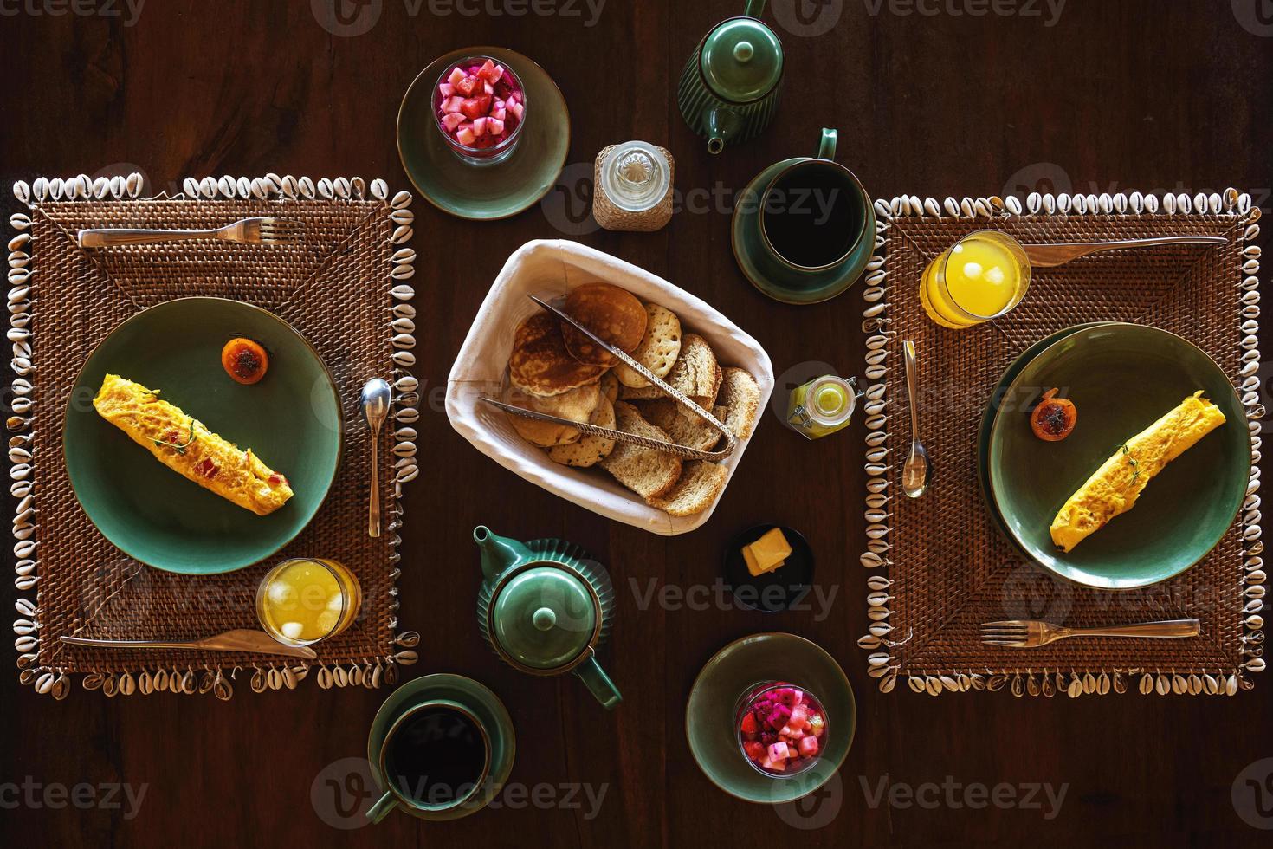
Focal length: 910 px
**From this vantage point, how far off is the yellow omelette @ x=190, y=445?**
~79.7 centimeters

**I want to know how far the woven rattan placemat @ x=132, y=281 is from the metal serving tongs @ x=622, y=433.**
~48.9 centimeters

**Does the metal serving tongs @ x=622, y=433 sit beyond the 100 centimeters mark from the camera?**
no

**Report the depth value at the point at x=174, y=476.**
~82.2 centimeters

